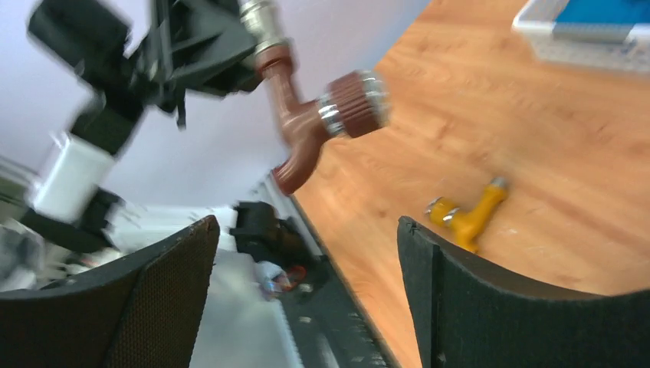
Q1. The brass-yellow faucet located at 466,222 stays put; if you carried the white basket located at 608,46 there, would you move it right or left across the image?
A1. left

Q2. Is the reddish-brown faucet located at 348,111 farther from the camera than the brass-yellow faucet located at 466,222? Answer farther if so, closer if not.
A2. closer

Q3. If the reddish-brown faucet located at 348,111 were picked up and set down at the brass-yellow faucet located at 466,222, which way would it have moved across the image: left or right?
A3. right

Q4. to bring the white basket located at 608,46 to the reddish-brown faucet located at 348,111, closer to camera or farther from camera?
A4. closer

